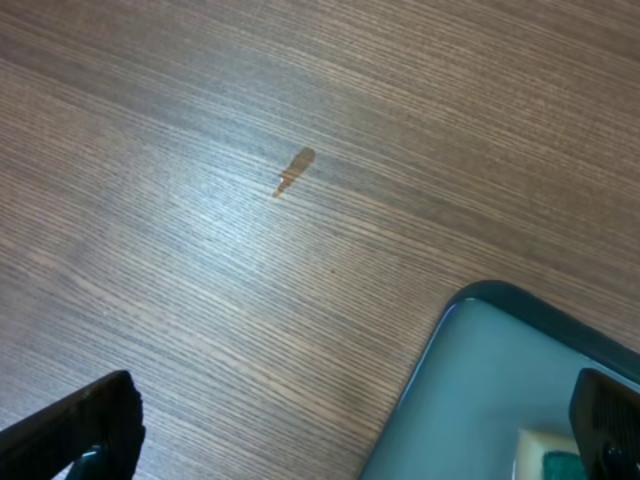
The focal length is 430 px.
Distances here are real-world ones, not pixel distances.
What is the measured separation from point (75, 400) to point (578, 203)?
258 mm

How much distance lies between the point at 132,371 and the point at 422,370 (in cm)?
16.1

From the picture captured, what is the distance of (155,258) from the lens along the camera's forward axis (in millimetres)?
258

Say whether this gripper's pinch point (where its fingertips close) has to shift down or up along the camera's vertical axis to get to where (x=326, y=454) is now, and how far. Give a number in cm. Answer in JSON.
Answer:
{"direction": "down", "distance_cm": 8.3}

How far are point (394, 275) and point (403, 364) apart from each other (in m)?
0.050

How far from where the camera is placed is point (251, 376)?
24.4 cm

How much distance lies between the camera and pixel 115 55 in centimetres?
27.9

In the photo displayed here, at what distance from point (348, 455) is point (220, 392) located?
7.8 centimetres

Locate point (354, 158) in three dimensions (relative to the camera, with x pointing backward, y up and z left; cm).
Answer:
(-25.7, 4.9, -2.1)

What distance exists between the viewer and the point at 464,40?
0.857ft

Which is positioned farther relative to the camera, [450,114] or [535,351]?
[450,114]

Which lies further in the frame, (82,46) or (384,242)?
(82,46)

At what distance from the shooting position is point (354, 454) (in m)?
0.234

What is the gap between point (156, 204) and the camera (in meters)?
0.263

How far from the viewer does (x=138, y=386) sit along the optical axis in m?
0.249

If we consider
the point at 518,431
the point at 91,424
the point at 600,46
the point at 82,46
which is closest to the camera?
the point at 91,424

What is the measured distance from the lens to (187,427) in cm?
24.4

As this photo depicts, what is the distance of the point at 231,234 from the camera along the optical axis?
0.841 feet

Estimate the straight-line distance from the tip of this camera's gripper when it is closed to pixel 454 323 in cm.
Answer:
15.5

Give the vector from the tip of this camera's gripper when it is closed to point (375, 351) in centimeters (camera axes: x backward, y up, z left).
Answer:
(-14.5, -2.8, -2.4)

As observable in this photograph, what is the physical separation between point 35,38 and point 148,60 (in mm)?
74

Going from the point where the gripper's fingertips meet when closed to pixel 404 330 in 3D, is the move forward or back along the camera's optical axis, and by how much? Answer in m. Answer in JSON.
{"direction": "forward", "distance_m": 0.146}

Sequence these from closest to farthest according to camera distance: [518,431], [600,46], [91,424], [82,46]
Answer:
[91,424], [518,431], [600,46], [82,46]

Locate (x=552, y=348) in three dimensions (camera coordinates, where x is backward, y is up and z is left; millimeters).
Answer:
(-228, -60, -128)

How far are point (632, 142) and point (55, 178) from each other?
0.347 metres

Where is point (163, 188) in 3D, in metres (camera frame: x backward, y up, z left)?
(-0.264, 0.030, 0.092)

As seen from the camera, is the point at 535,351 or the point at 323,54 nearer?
the point at 535,351
